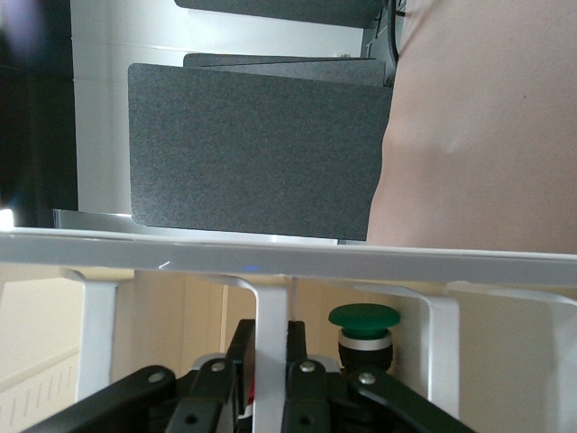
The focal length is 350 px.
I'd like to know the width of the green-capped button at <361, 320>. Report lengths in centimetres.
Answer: Somewhere near 2.0 cm.
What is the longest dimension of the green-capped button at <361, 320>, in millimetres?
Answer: I'd put the green-capped button at <361, 320> at 35 mm.
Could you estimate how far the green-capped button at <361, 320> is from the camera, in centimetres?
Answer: I'd estimate 18.0 cm.
